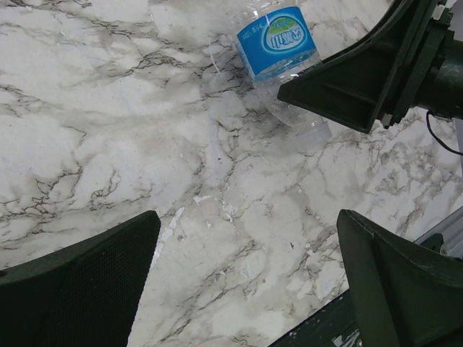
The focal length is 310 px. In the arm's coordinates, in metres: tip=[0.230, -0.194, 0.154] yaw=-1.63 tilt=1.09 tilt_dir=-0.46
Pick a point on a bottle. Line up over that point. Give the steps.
Bottle: at (275, 45)
Spot straight below the gripper: (148, 209)
Gap right in the picture ≈ 0.074 m
Gap up in the picture ≈ 0.136 m
Picture right, in the arm's axes = (cos(yaw), sin(yaw)) = (cos(-1.63), sin(-1.63)) = (-0.059, -0.998)
Picture up, in the arm's axes = (-sin(yaw), cos(yaw)) = (0.998, -0.059)
Move = gap right × picture right + gap up × picture up = 0.074 × (-0.059, -0.998) + 0.136 × (0.998, -0.059) = (0.131, -0.082) m
New position = tip + move = (0.230, -0.194) + (0.131, -0.082) = (0.361, -0.276) m
Length of the move = √(0.131² + (-0.082)²) = 0.155 m
Lined up before the move (within 0.02 m)? 0.155 ≥ 0.02, so no
